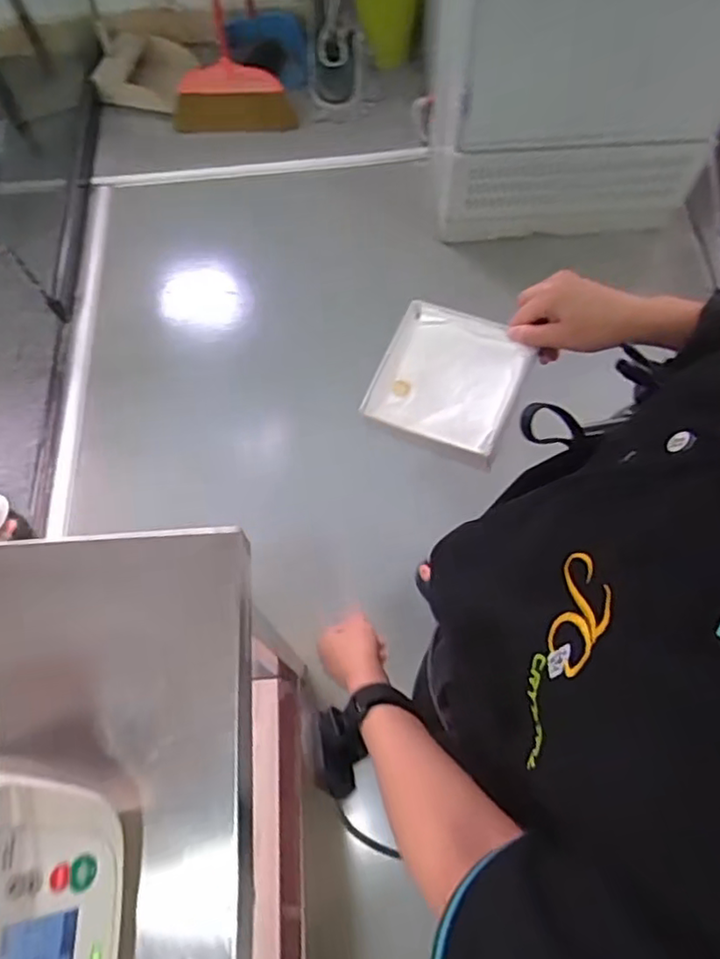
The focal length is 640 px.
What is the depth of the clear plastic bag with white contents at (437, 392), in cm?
59.2
